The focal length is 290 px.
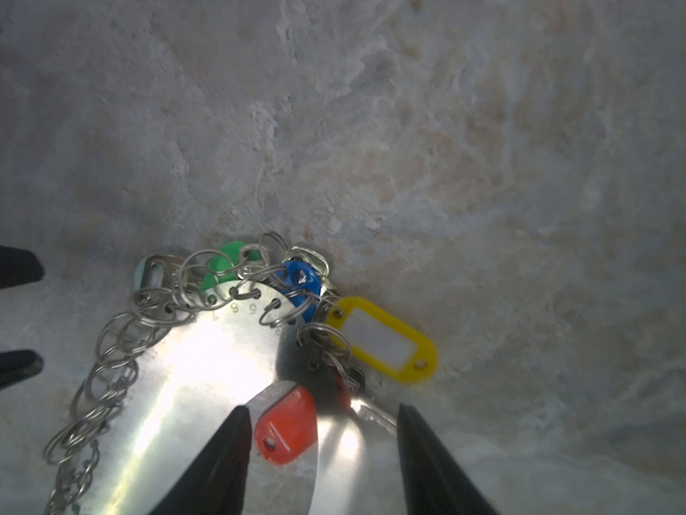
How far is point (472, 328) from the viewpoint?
0.12 metres

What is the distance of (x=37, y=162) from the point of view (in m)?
0.12

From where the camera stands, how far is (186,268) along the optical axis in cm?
12.3

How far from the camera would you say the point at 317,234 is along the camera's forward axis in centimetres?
12.3

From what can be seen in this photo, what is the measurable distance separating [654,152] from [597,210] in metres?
0.03

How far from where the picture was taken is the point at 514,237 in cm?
12.1

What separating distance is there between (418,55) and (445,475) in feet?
0.44

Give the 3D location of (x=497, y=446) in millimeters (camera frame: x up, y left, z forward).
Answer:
(-73, -64, 125)

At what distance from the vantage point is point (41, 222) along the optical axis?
125 millimetres

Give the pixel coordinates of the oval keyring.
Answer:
(200, 357)

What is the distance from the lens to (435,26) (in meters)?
0.12

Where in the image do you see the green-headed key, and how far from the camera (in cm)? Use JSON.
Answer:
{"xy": [224, 262], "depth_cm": 12.2}

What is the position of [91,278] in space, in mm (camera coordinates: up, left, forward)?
(-9, 116, 126)

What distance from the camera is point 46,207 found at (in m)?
0.12

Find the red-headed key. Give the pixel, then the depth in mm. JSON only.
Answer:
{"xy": [286, 423], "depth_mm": 122}

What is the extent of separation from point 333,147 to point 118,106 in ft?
0.32

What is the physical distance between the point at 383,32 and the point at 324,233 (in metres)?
0.08
